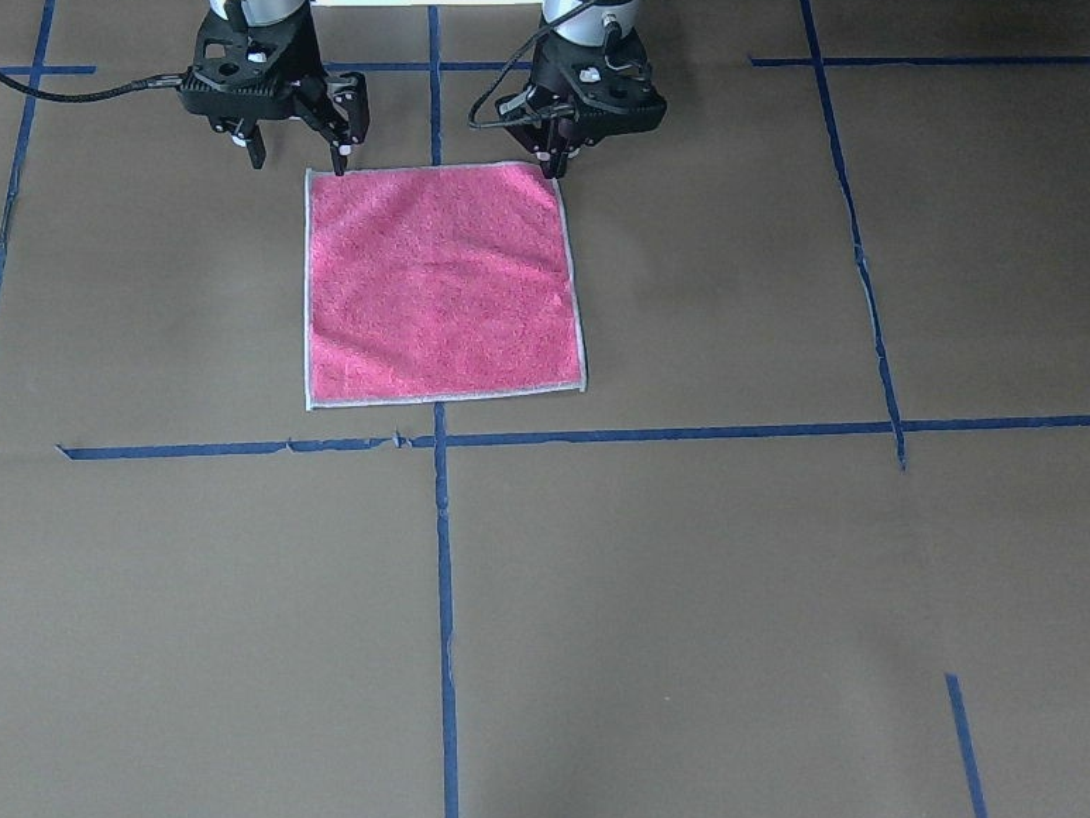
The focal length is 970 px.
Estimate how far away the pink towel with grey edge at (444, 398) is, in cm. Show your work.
Endpoints: (305, 404), (584, 392)
Actual size: about 24.3 cm
Apparent size = sqrt((584 - 305)^2 + (404 - 392)^2) = 279 px
Distance from the camera = focal length * actual size / apparent size = 970 * 24.3 / 279 = 84.5 cm
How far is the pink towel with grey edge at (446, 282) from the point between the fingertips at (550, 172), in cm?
15.5
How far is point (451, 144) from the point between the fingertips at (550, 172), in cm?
10.3
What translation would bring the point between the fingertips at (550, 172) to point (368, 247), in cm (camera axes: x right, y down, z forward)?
-17.1, 7.5, -3.9
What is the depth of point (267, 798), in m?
0.72
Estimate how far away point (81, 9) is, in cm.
100.6
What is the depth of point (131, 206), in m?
0.92
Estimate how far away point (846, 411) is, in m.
0.86
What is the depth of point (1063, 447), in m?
0.85
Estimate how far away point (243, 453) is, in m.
0.82
